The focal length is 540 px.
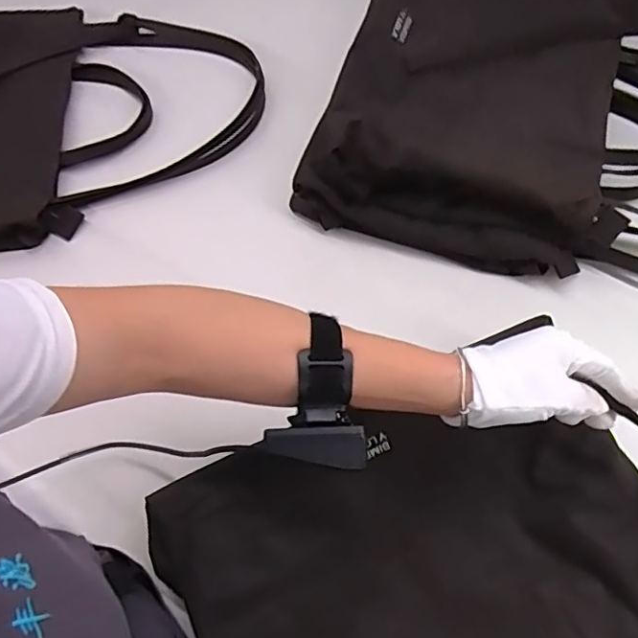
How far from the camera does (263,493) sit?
442 millimetres

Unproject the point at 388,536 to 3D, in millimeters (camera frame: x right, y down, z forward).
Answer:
(58, 182, 436)

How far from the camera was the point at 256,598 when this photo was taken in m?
0.420

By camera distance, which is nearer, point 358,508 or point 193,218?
point 358,508

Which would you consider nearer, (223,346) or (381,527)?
(223,346)

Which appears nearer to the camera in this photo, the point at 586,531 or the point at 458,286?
the point at 586,531

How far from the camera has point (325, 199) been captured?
58.1cm

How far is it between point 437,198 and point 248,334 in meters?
0.284

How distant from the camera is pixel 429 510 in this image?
44.0 cm

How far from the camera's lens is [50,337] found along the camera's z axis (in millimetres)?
269

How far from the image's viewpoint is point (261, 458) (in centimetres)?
44.9

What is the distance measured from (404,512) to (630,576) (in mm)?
181

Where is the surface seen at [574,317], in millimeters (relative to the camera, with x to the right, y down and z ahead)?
(257, 0, 527)

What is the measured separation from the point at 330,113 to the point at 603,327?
13.71 inches

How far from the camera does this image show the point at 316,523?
43.9 cm

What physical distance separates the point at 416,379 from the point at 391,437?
11.3cm

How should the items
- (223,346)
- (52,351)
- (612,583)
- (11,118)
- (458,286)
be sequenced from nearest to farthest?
(52,351), (223,346), (612,583), (458,286), (11,118)

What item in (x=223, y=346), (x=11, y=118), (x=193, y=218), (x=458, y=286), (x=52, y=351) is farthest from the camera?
(x=11, y=118)

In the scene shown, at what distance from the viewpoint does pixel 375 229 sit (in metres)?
0.587

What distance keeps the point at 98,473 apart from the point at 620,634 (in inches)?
18.06

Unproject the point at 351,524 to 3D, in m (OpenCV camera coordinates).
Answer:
(0.027, 0.172, 0.439)

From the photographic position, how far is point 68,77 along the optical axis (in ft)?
2.361

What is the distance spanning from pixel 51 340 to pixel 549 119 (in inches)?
20.61
